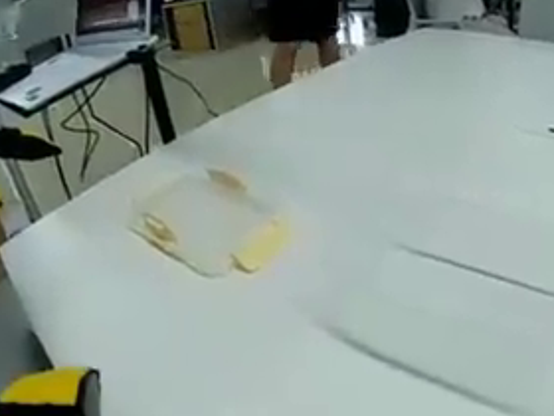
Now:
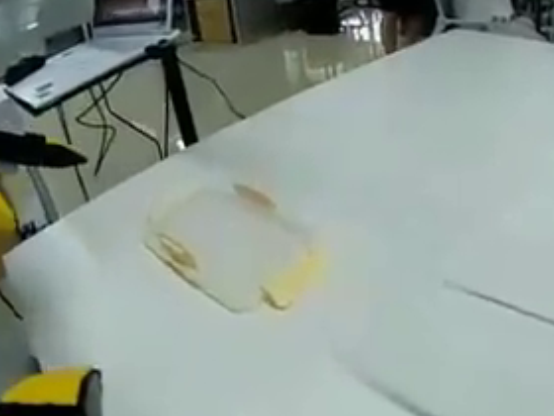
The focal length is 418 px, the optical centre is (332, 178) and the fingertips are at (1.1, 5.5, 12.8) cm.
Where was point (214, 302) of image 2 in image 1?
[191, 270]
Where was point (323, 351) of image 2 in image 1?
[294, 311]
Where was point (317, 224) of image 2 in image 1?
[287, 203]
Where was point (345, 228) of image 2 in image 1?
[314, 205]
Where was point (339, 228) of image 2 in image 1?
[308, 205]
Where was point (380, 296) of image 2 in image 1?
[341, 260]
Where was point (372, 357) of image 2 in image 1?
[342, 315]
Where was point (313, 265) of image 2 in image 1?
[282, 237]
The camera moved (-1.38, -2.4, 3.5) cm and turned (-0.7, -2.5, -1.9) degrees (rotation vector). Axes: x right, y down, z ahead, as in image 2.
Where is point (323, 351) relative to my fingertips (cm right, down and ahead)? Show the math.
Match in image 1: (294, 311)
Lens distortion: too large to triangulate
Depth ≈ 27.0 cm
Right of the camera ≈ -0.6 cm
Down from the camera ≈ 11.9 cm
From the fingertips = (right, down, depth) − fingertips = (-0.6, 11.9, 27.0) − (1.1, 5.5, 12.8) = (-1.7, 6.4, 14.2) cm
Would the fingertips close on that exact spot? no
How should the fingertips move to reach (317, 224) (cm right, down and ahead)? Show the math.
Match in image 1: (287, 203)
Lens distortion: small
With the camera's turn undone = (287, 203) rotated by (0.7, 2.5, 1.9) degrees = (305, 197)
Disparity in y = 197 − 224 = -27 px
Pixels from centre = 197 − 178 = 19 px
Depth = (focal length × move down − pixels from centre × move ahead) ÷ disparity = (418 × (-2.4) − 19 × 3.5) ÷ (-27) = (-1003.2 − 66.5) ÷ (-27) = -1069.7 ÷ (-27) = 39.6 cm
Right of the camera = (x − centre x) × depth ÷ focal length = (317 − 332) × 39.6 ÷ 418 = -1.4 cm
Down from the camera = (y − centre y) × depth ÷ focal length = (224 − 178) × 39.6 ÷ 418 = 4.4 cm
From the fingertips = (right, down, depth) − fingertips = (-1.4, 4.4, 39.6) − (1.1, 5.5, 12.8) = (-2.5, -1.1, 26.8) cm
Would the fingertips close on that exact spot? no
